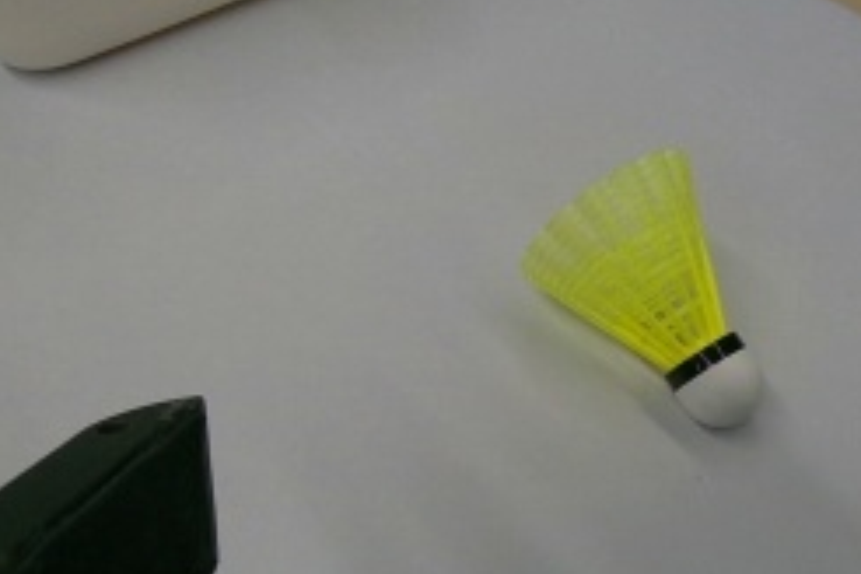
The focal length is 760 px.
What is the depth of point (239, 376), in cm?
25.0
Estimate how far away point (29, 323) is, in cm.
26.3
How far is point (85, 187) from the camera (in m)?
0.30
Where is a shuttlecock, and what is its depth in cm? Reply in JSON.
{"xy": [649, 285], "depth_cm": 22.8}
